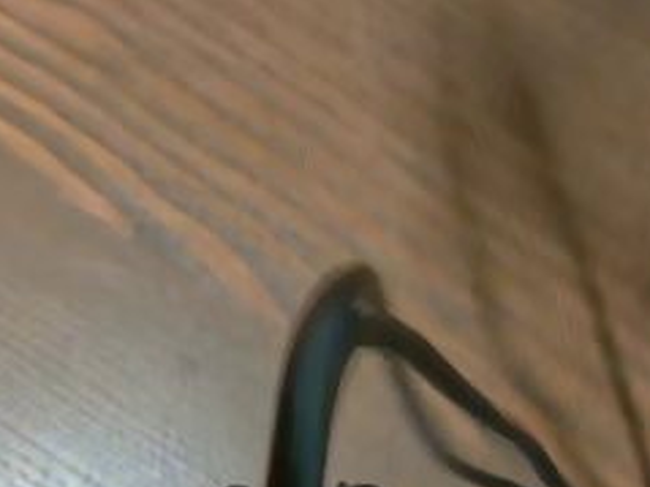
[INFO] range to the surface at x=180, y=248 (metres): 0.285
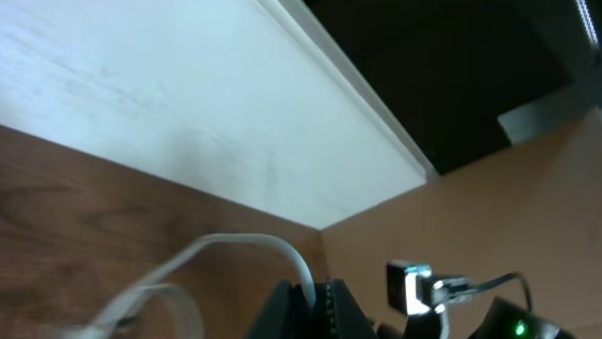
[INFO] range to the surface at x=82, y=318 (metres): 0.428
